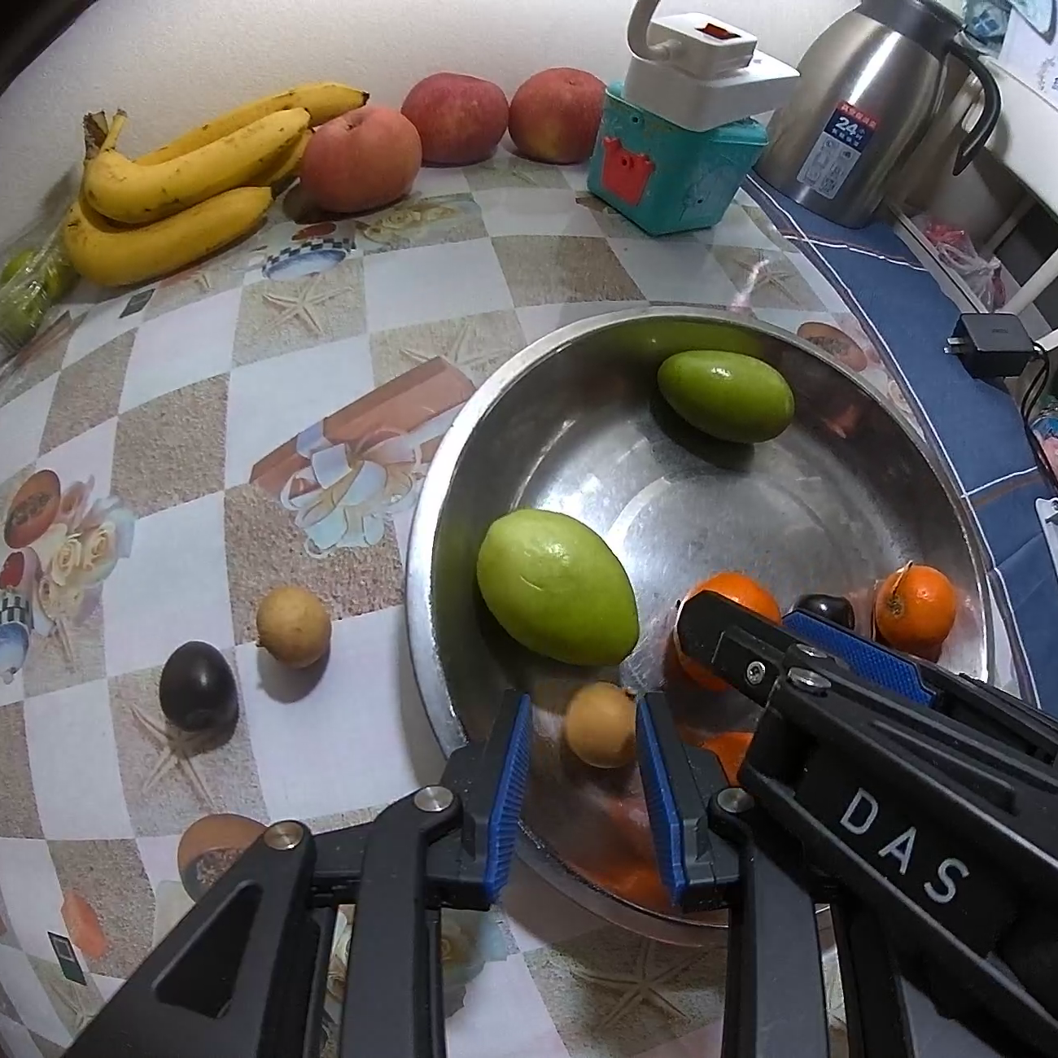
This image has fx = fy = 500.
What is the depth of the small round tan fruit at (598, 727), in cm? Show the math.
Physical size: about 2.3 cm
Edges: (598, 681), (598, 769)
Apparent size = 769 - 681 = 88 px
Distance = focal length * physical size / apparent size = 500 * 2.3 / 88 = 13.1 cm
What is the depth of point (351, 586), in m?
0.155
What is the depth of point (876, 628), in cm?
18.4
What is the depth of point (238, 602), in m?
0.145
